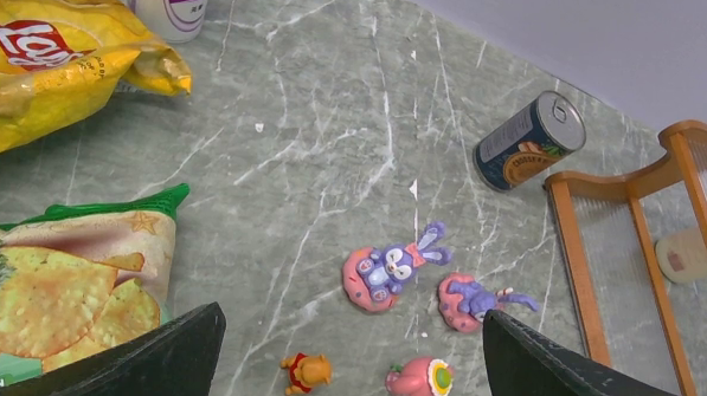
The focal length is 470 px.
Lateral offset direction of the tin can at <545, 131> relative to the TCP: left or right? right
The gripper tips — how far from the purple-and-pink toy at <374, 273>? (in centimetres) 27.3 cm
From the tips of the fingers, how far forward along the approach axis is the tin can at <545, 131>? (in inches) 13.2 in
